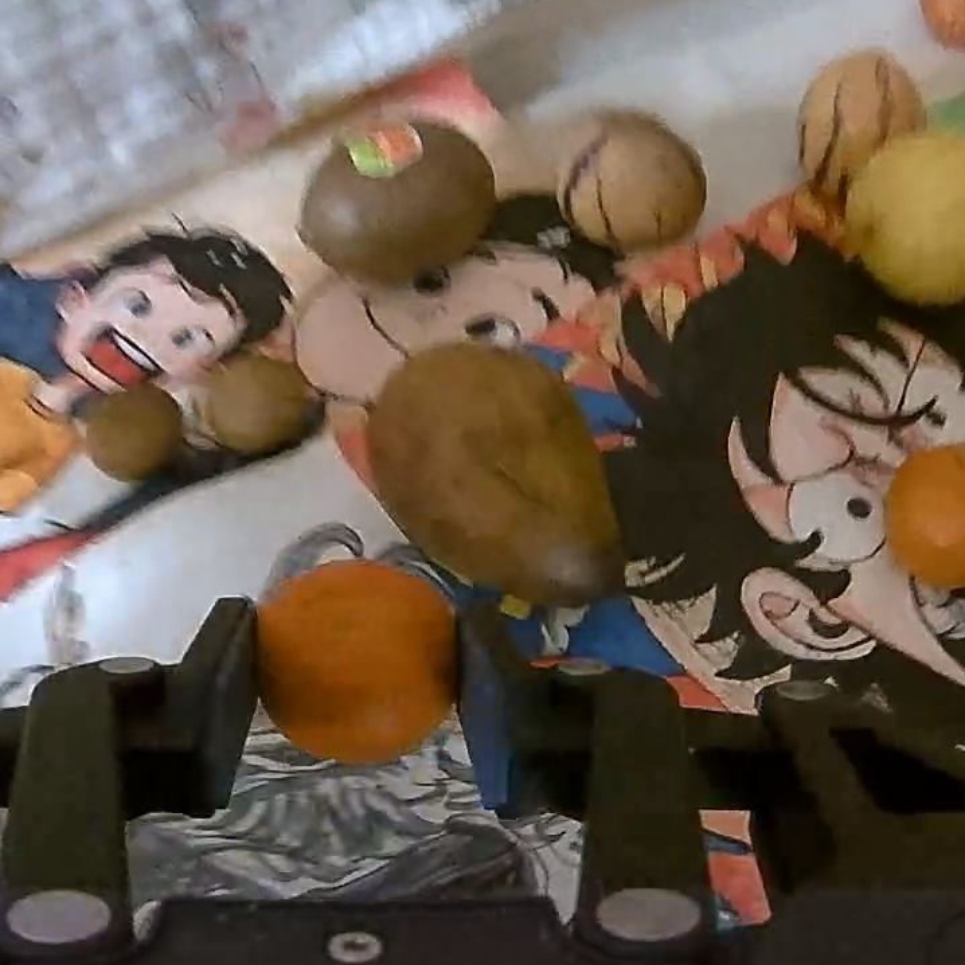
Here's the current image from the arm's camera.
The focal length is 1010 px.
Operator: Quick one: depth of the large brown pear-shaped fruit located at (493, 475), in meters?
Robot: 0.220 meters
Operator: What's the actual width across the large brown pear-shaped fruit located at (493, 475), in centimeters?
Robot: 5.3 centimeters
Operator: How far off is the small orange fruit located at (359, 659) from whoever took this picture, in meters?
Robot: 0.127 meters
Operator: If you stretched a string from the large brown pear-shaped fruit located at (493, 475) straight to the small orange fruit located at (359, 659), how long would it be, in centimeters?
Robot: 9.9 centimeters
